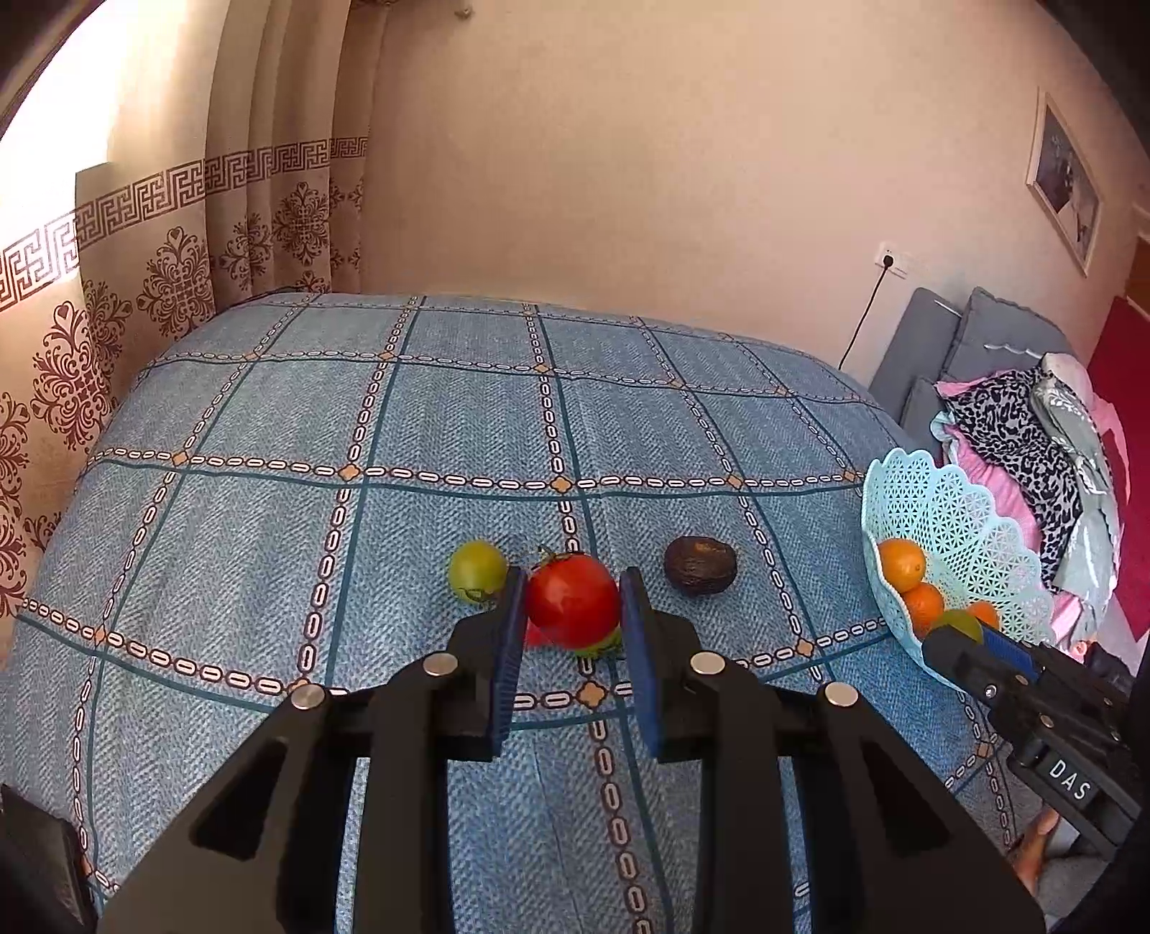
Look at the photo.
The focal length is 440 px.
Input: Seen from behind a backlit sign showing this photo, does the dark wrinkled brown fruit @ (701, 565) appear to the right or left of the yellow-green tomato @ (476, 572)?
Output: left
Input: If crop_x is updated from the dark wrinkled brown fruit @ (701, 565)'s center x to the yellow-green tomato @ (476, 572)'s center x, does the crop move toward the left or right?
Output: left
